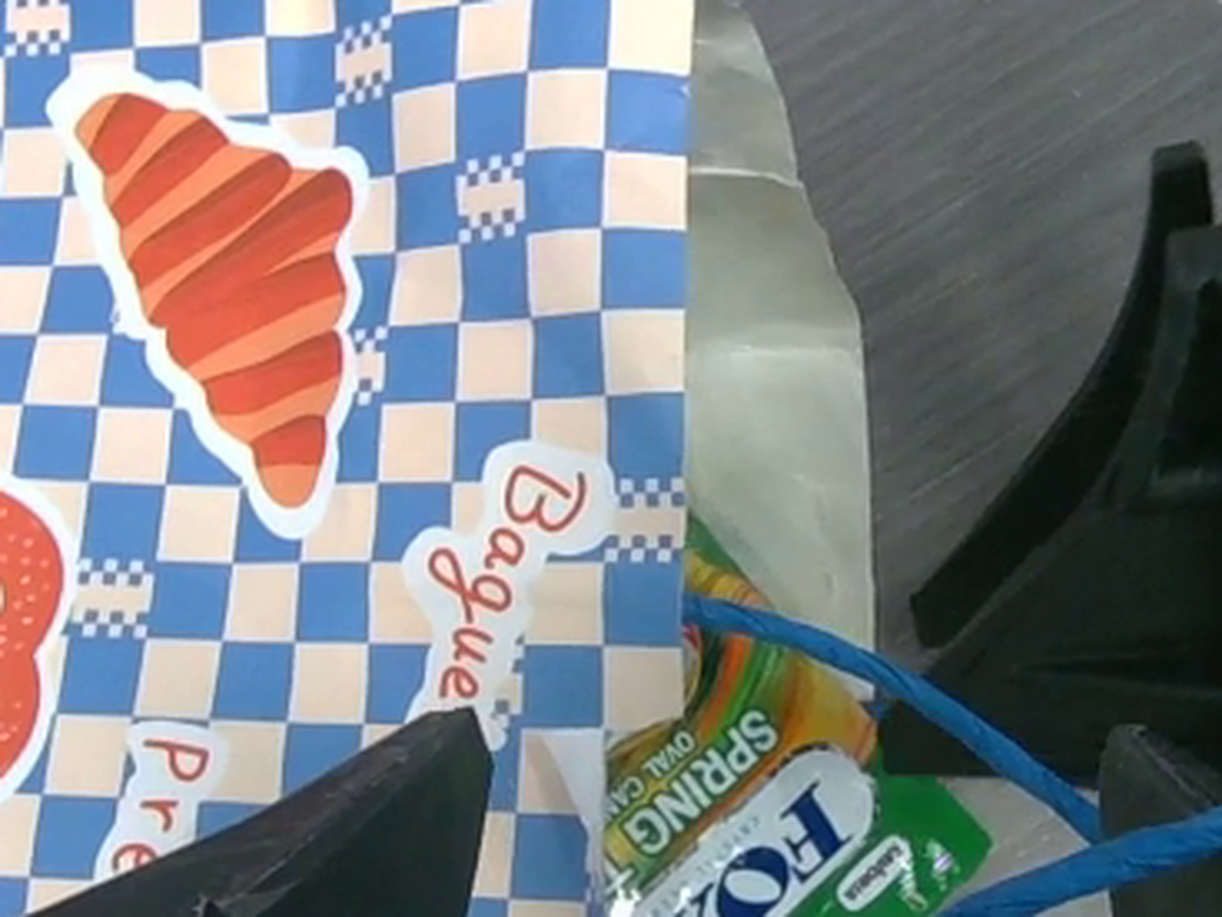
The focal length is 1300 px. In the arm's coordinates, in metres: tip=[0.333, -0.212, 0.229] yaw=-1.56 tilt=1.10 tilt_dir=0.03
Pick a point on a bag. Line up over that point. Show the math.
Bag: pixel (217, 333)
Going straight down, the gripper lands at: (811, 816)
Offset right in the picture ≈ -0.084 m
Offset up in the picture ≈ 0.060 m
Picture right, in the arm's axes = (cos(yaw), sin(yaw)) = (cos(-1.56), sin(-1.56)) = (0.011, -1.000)
Picture up, in the arm's axes = (-sin(yaw), cos(yaw)) = (1.000, 0.011)
Move = offset right × picture right + offset up × picture up = -0.084 × (0.011, -1.000) + 0.060 × (1.000, 0.011) = (0.059, 0.085) m
Goal = tip + move = (0.333, -0.212) + (0.059, 0.085) = (0.392, -0.127) m
Length of the move = √(0.059² + 0.085²) = 0.103 m
Lined up to begin with (within 0.02 m)? 0.103 ≥ 0.02, so no
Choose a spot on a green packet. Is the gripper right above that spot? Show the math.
Green packet: pixel (772, 858)
Going straight down, the gripper lands at: (811, 816)
Offset right in the picture ≈ -0.010 m
Offset up in the picture ≈ -0.010 m
Picture right, in the arm's axes = (cos(yaw), sin(yaw)) = (cos(-1.56), sin(-1.56)) = (0.011, -1.000)
Picture up, in the arm's axes = (-sin(yaw), cos(yaw)) = (1.000, 0.011)
Move = offset right × picture right + offset up × picture up = -0.010 × (0.011, -1.000) + (-0.010) × (1.000, 0.011) = (-0.010, 0.010) m
Goal = tip + move = (0.333, -0.212) + (-0.010, 0.010) = (0.323, -0.202) m
Length of the move = √((-0.010)² + 0.010²) = 0.014 m
Lined up (within 0.02 m)? 0.014 < 0.02, so yes
